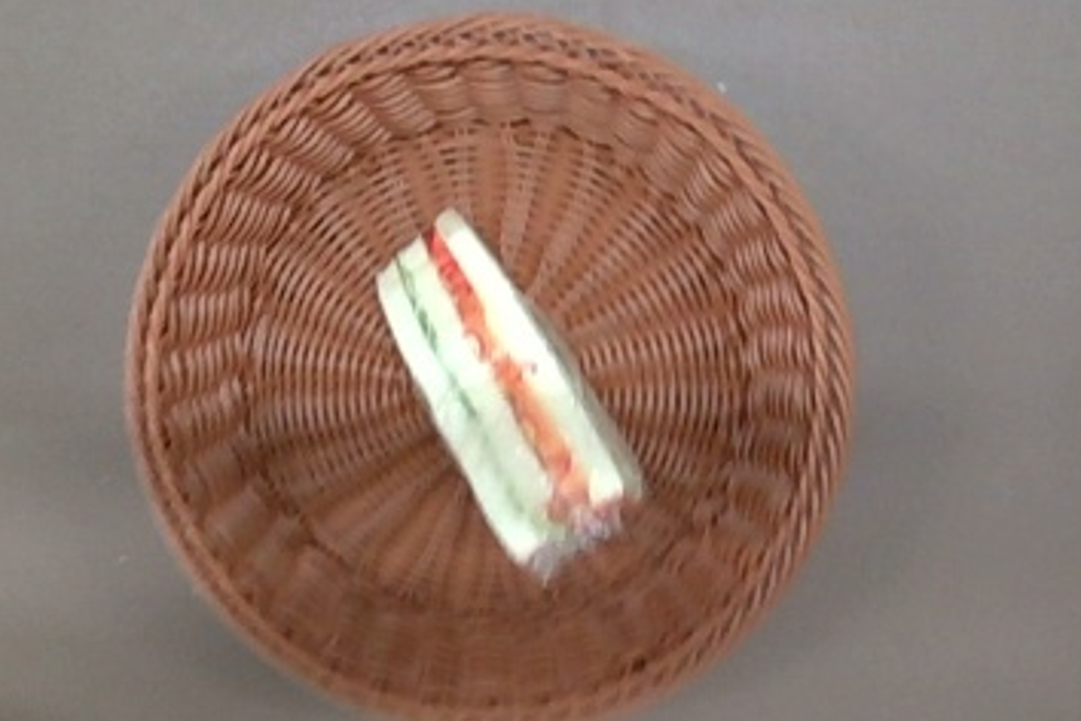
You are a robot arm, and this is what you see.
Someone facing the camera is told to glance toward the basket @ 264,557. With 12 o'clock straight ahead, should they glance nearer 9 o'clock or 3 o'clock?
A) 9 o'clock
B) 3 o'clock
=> B
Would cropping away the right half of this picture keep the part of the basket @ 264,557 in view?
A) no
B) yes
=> B
